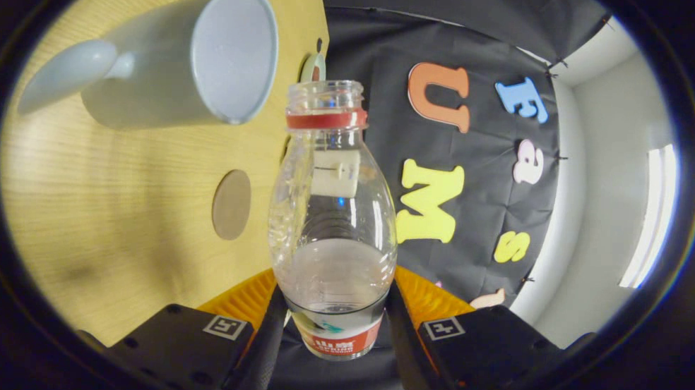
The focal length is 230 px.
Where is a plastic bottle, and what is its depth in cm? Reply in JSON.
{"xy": [333, 226], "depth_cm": 8.9}
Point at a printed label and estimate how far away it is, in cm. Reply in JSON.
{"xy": [340, 344], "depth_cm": 10.3}
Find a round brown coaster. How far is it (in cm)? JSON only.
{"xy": [232, 204], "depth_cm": 32.0}
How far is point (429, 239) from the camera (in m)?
0.84
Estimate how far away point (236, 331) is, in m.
0.06
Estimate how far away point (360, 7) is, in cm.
74.8
